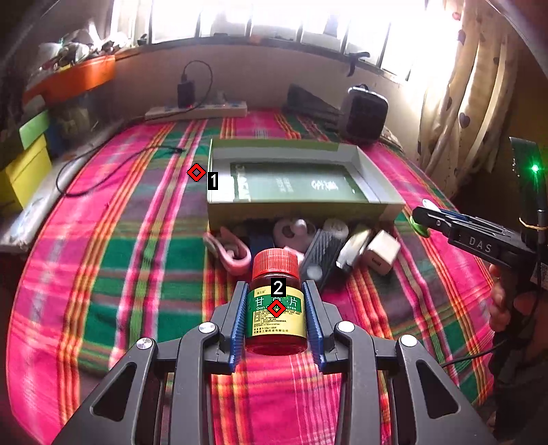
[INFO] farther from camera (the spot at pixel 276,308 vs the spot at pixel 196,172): The spot at pixel 196,172
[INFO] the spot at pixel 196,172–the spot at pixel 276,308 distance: 239 millimetres
